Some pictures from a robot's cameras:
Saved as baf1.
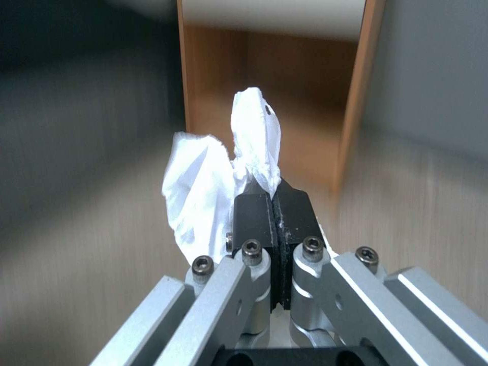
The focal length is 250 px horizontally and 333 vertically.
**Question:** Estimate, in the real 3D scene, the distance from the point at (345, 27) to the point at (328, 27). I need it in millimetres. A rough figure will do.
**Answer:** 29

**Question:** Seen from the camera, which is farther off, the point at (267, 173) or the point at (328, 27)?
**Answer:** point at (328, 27)

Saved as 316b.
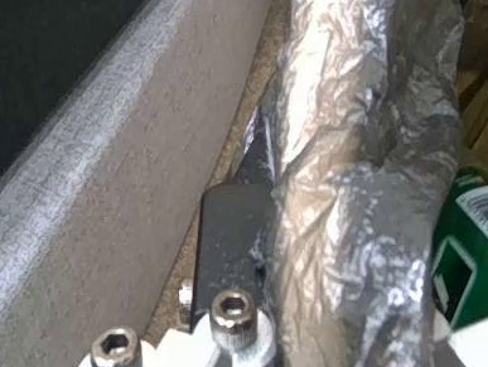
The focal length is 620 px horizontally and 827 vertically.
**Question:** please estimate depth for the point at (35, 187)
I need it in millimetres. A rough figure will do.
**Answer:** 469

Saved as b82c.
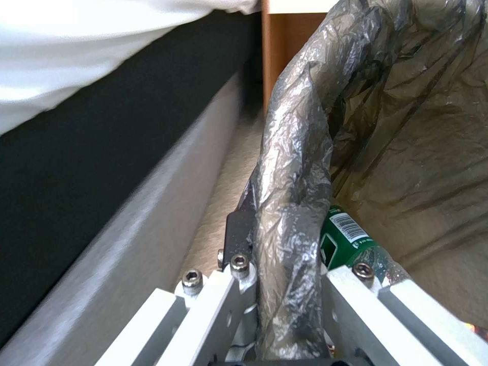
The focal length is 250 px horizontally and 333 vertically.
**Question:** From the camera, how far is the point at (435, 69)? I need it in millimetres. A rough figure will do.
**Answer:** 185

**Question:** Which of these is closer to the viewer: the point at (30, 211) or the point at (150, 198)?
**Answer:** point at (30, 211)

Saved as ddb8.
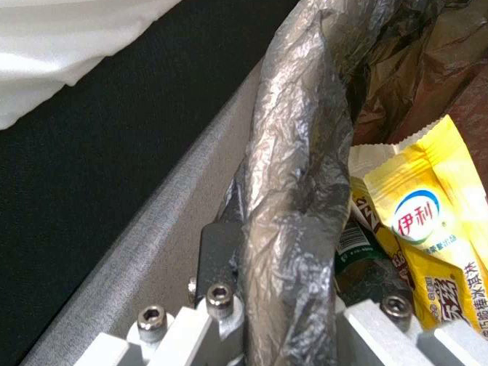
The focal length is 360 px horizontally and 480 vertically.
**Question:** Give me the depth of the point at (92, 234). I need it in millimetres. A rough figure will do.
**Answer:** 395

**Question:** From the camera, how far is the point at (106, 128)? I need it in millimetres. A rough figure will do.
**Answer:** 367

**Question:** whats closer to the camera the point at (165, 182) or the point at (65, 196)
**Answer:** point at (65, 196)

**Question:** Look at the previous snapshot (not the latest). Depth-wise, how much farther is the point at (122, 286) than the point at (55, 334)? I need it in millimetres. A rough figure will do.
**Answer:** 101

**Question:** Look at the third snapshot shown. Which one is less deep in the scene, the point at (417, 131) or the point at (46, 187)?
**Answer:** point at (417, 131)

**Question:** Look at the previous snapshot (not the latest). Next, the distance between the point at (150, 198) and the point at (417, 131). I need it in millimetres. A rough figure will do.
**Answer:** 447

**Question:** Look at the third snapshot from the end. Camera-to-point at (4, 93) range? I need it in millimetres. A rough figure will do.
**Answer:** 411

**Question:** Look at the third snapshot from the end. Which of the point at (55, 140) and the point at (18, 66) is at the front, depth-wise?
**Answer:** point at (18, 66)

